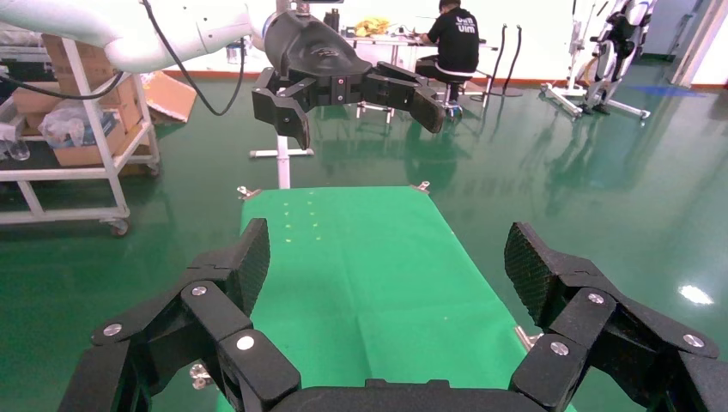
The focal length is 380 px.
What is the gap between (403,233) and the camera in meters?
1.028

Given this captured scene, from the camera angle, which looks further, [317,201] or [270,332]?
[317,201]

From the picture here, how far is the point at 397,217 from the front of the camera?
3.573 feet

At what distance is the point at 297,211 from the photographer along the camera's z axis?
1103 millimetres

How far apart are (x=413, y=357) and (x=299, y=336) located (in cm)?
22.3

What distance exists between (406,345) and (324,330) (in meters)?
0.165

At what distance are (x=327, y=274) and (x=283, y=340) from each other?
20.3 cm

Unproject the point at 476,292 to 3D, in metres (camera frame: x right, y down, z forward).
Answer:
(0.249, 0.186, 0.845)

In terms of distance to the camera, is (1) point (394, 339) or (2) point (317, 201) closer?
(1) point (394, 339)

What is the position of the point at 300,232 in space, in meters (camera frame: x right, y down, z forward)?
(-0.178, 0.060, 1.021)

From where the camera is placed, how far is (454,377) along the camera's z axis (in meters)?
0.663

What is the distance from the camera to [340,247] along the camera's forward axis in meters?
0.969

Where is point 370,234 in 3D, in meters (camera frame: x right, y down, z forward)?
(0.011, 0.067, 1.020)

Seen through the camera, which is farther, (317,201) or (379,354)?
(317,201)

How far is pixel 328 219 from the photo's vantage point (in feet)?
3.541

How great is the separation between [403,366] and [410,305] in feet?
0.504

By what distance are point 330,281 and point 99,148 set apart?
55.02 inches

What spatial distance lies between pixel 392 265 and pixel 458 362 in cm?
28.9

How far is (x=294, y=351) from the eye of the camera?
70.2cm

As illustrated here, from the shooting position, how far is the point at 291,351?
701 mm

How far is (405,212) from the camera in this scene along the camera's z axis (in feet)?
3.645
